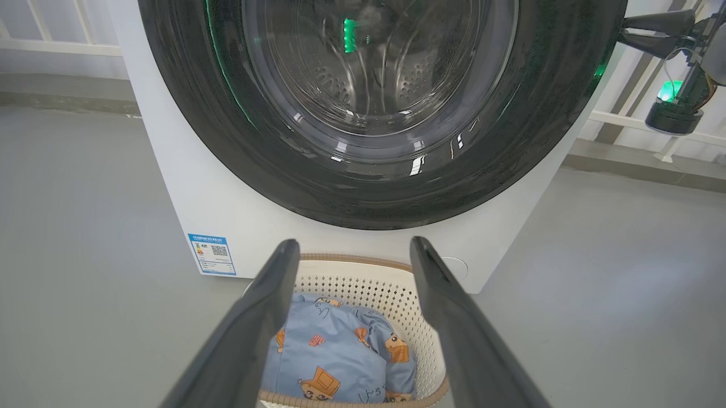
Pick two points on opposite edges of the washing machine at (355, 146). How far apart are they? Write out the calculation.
True size ≈ 57.5 cm
Edge pixels: (152, 146), (570, 146)
Size in pixels = 570 - 152 = 418 px
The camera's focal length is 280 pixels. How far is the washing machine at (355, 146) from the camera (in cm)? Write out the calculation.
Distance from the camera = focal length · true size / size in pixels = 280 · 57.5 / 418 = 38.5 cm
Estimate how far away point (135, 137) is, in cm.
95.8
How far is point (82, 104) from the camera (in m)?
1.034
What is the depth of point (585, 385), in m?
0.481
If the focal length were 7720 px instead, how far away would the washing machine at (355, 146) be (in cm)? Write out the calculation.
Distance from the camera = focal length · true size / size in pixels = 7720 · 57.5 / 418 = 1062.0 cm
